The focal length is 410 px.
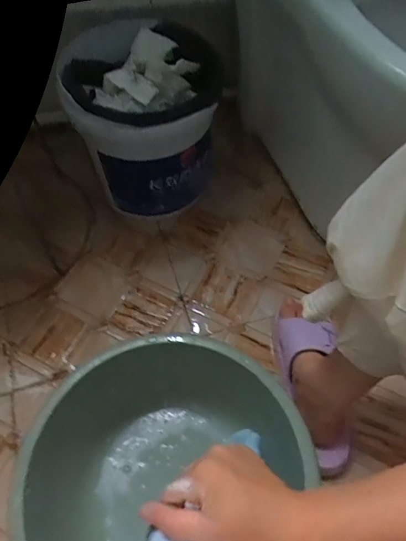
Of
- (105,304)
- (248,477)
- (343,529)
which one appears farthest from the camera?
(105,304)

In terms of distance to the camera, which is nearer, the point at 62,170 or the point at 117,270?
the point at 117,270

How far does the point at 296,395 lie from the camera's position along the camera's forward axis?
1.955ft

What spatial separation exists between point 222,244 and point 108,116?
312 mm

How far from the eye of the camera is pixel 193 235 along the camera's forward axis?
0.797 meters

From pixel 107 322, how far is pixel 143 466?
0.787 feet

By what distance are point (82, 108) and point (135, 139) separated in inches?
3.46

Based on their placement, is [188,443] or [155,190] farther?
[155,190]

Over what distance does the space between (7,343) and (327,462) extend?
1.727 ft

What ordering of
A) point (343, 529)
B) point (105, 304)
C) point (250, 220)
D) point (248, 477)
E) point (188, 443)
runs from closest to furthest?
point (343, 529), point (248, 477), point (188, 443), point (105, 304), point (250, 220)

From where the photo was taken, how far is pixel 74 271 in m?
0.759

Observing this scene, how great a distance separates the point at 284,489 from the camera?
11.81 inches

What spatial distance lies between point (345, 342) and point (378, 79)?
11.60 inches

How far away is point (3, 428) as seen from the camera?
2.005 ft

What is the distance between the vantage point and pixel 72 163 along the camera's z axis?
0.869 metres

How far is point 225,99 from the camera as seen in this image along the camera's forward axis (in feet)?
2.791

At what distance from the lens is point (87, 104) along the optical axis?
0.608 m

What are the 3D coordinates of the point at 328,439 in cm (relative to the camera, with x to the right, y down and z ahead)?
(17.1, 23.0, 56.4)

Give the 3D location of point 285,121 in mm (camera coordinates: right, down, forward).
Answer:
(155, -278, 776)

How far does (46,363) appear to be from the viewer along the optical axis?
66.7 centimetres

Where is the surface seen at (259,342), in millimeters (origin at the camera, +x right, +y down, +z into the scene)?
(93, 119, 689)

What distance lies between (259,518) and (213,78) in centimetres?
73.0
